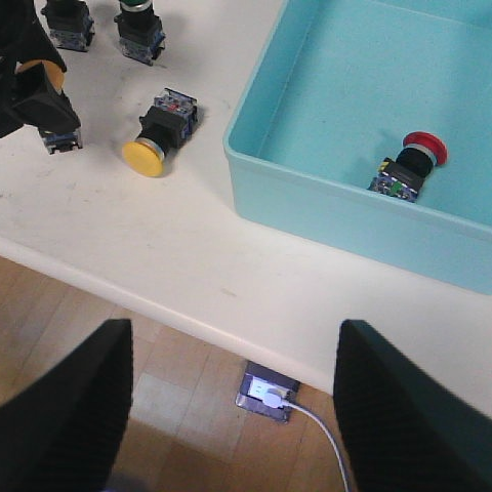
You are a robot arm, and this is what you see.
- So how far away from us is the yellow button seen at <139, 156> in this picture? I need it in centimetres. A rough figure will do. Just the number.
= 42
- So how far away from us is the red cap seen at <424, 138> in this picture? I need it in centimetres. A rough figure will do. Just the number.
= 42
- So how far away from us is the box seen at <354, 74> in this picture? I need it in centimetres. A rough figure will do. Just the number.
= 50
- Quick check: width of the yellow button seen at <139, 156>? I need it in centimetres. A rough figure will do. Just the number.
= 4
